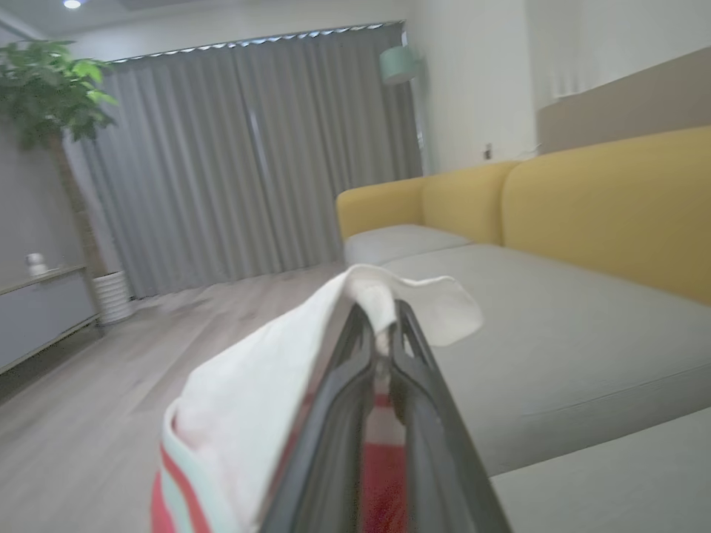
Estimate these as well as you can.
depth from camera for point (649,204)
0.79 m
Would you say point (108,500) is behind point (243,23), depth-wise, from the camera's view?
no
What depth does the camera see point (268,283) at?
3.22 m
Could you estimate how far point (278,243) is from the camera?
3.64 m
